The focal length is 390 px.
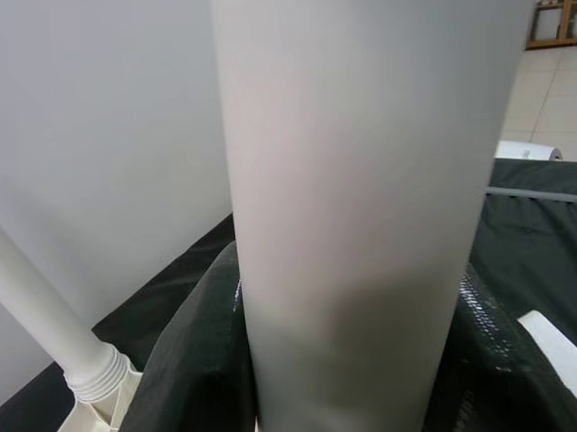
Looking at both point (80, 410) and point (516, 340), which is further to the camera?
point (80, 410)

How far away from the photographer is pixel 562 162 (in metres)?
0.566

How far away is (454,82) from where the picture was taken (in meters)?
0.048

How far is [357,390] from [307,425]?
12 mm

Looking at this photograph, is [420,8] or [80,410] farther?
[80,410]

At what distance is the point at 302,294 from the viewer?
0.053m

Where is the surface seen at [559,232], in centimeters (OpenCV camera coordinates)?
(32.9, 2.0, 45.6)

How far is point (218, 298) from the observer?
0.064 meters

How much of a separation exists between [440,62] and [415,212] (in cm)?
2.0

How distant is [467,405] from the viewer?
0.056 metres

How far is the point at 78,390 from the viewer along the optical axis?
33.8 cm

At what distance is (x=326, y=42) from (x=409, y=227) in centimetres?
2.7

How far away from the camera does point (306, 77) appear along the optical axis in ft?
0.162

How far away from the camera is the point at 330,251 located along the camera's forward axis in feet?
0.171

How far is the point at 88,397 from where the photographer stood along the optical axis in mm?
341

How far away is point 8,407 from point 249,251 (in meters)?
0.558

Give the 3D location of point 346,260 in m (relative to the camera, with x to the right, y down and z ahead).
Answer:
(0.008, 0.006, 0.052)

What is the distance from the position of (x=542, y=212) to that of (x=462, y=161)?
1.758ft

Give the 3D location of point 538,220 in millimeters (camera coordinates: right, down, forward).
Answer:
(321, 5, 483)
